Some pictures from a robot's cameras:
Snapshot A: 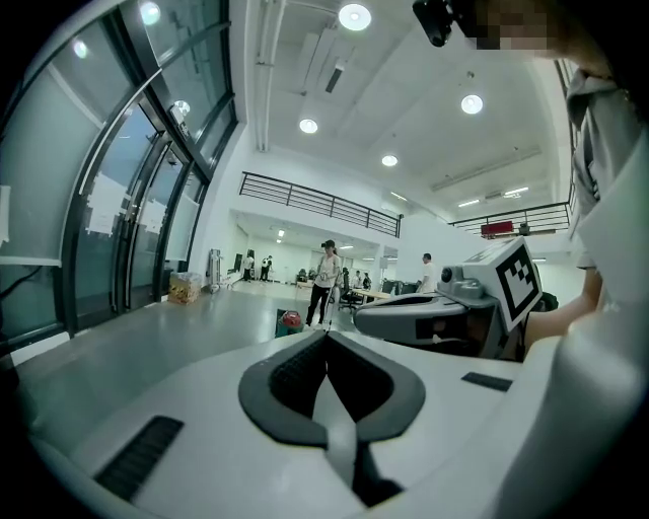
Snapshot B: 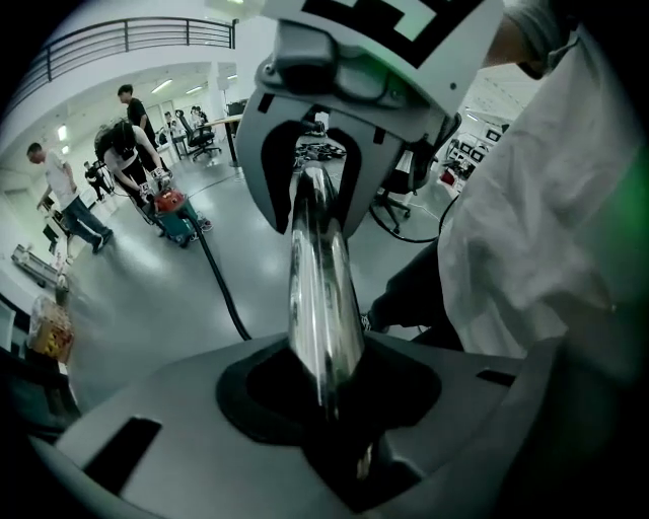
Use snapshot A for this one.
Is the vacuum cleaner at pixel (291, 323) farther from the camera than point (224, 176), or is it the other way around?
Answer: Point (224, 176).
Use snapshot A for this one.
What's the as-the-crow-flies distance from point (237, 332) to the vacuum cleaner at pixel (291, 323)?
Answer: 0.86 m.
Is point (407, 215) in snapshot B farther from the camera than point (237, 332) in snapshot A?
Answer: No.
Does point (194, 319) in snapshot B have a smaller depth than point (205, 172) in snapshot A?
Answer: Yes.
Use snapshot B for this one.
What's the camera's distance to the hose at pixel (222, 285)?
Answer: 0.93 m.
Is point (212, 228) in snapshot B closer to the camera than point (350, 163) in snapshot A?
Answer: Yes.
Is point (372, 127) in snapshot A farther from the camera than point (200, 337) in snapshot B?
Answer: Yes.
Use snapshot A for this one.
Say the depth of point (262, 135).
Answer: 3.86 m.
